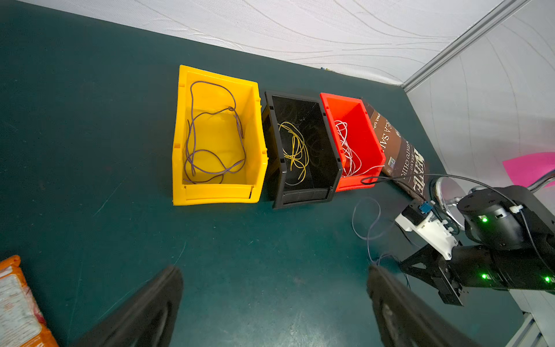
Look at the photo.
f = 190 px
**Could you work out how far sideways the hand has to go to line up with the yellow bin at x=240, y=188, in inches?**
left by 1.9 inches

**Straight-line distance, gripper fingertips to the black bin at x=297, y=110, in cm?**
33.1 centimetres

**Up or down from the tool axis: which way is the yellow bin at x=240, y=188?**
down

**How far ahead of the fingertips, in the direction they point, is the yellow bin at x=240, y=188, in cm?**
17.6 centimetres

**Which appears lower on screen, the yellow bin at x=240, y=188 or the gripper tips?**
the gripper tips

